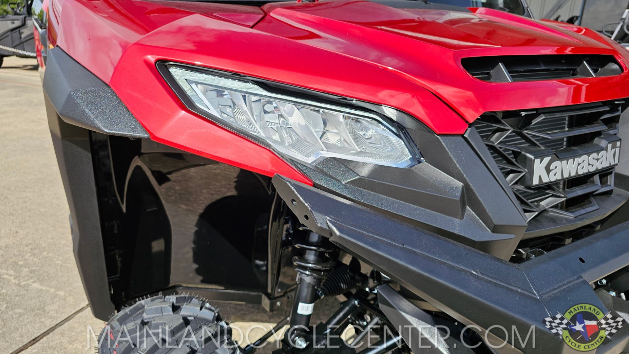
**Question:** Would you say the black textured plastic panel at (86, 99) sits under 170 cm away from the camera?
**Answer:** Yep

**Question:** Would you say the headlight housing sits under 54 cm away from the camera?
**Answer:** Nope

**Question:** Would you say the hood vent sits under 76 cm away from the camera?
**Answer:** Nope

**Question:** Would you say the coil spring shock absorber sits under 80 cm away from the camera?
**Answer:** Nope

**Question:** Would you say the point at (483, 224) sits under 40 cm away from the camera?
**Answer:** Nope

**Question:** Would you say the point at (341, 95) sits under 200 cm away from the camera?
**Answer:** Yep

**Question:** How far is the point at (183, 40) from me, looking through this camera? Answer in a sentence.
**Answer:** The distance between the camera and the point at (183, 40) comes out to 105.0 cm.

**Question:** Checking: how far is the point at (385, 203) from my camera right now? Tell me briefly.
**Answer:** The scene depth at the point at (385, 203) is 99.0 cm.

